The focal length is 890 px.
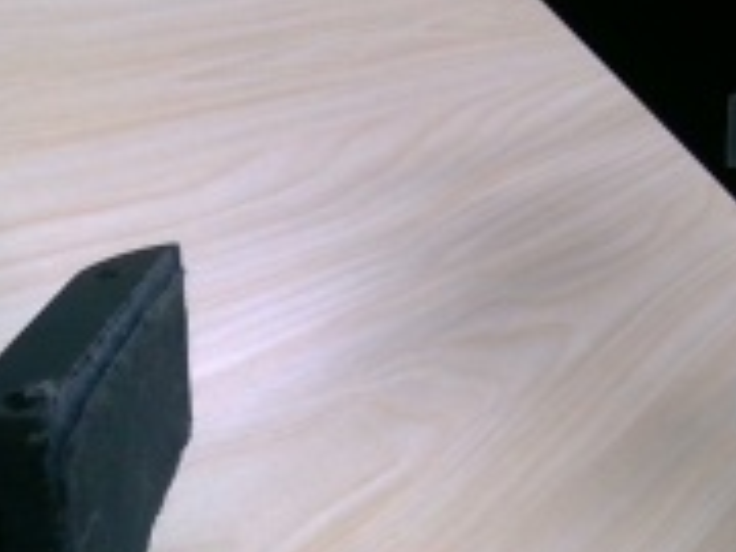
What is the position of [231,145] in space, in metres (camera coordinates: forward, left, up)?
(0.382, 0.059, 0.057)

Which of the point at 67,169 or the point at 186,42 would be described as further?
the point at 186,42

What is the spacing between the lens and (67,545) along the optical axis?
0.070 metres

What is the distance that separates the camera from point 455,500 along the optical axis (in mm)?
321

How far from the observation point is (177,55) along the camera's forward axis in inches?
15.87

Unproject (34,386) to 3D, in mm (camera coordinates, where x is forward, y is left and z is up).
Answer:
(72, 27, -9)

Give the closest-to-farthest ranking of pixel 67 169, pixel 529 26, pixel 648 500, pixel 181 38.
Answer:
pixel 67 169 < pixel 648 500 < pixel 181 38 < pixel 529 26

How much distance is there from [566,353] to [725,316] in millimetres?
127

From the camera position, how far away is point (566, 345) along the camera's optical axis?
39.9cm

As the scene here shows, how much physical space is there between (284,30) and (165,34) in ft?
0.222

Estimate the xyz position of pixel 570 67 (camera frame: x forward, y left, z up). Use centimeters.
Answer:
(56.5, -13.1, 13.5)

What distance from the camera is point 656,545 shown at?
35.1 cm

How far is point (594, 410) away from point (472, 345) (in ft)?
0.204

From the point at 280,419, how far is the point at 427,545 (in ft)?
0.218

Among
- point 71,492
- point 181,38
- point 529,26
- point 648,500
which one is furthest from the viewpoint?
point 529,26

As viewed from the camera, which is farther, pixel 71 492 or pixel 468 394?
pixel 468 394

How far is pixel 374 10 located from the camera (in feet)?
1.642

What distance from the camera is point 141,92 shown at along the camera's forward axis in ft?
1.239

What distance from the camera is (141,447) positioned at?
8.6 cm

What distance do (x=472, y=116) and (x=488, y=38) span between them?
0.088 metres

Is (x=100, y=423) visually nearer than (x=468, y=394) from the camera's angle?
Yes

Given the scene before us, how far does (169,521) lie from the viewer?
27.1cm

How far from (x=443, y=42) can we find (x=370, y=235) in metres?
0.179
